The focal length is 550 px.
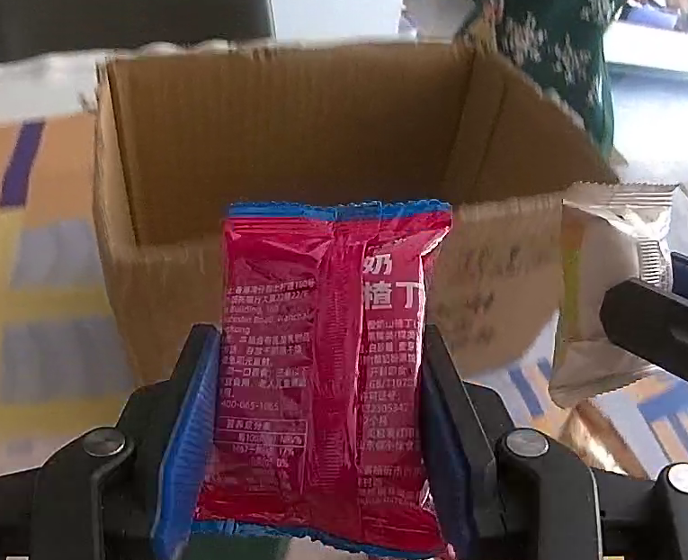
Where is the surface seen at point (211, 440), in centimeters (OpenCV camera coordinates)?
(-2.6, 3.3, 10.6)

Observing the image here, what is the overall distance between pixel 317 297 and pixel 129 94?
21.4 cm

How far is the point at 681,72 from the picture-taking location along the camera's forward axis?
228.2 cm

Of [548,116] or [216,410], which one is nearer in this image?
[216,410]

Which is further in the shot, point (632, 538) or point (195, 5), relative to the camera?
point (195, 5)

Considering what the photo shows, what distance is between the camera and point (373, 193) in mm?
384

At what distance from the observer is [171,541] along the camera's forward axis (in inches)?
2.81

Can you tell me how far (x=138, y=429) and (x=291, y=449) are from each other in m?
0.032

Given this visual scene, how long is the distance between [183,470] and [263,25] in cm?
65.7

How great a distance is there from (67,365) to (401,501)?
0.265m

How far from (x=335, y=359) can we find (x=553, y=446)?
0.152 ft

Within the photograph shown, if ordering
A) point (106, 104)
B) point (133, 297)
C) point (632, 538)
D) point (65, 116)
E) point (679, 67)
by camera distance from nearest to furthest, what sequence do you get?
point (632, 538)
point (133, 297)
point (106, 104)
point (65, 116)
point (679, 67)

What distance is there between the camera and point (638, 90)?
2.349 m

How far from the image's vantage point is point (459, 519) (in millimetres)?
77

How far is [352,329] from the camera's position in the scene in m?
0.111

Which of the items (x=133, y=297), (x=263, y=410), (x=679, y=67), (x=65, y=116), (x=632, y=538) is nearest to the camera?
(x=632, y=538)

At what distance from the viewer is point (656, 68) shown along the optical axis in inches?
88.23

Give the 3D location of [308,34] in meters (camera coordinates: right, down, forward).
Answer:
(-0.093, -0.669, 1.409)

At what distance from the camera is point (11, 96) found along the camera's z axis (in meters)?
0.490

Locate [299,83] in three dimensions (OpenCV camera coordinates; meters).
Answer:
(-0.025, -0.111, 0.298)

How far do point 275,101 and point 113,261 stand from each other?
16.8cm

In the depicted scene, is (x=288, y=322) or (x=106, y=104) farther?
(x=106, y=104)

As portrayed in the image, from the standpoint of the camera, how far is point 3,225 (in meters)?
0.367
